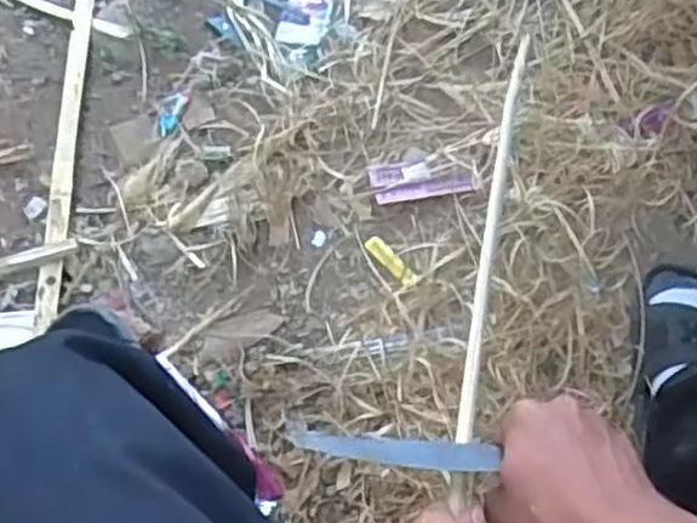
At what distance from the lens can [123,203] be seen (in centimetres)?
91.6

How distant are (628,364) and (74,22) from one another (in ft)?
2.464

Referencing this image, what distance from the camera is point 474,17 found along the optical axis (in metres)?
0.999

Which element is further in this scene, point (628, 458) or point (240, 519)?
point (628, 458)

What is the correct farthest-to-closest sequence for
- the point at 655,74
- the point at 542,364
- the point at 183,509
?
the point at 655,74 > the point at 542,364 > the point at 183,509

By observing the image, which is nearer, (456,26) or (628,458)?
(628,458)

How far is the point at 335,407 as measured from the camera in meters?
0.827

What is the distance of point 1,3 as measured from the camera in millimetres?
1030

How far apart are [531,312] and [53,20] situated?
2.197ft

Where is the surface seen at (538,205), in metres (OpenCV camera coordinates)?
(0.202, -0.059, 0.867)

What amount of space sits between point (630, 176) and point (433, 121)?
9.08 inches

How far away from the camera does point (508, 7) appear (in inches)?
39.38

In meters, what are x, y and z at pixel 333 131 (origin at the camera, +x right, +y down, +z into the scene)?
(-0.016, -0.148, 0.939)

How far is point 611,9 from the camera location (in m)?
0.996

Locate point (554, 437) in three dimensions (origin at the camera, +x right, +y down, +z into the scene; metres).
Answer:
(0.114, 0.097, 0.453)

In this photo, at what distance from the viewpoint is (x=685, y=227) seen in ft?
2.914

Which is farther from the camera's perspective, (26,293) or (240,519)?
(26,293)

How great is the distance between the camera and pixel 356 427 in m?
0.815

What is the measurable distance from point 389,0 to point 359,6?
3.8 centimetres

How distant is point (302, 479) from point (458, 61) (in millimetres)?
517

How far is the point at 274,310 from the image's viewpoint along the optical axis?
881 mm

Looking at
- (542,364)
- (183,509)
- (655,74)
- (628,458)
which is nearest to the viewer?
(183,509)

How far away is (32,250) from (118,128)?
0.168 metres
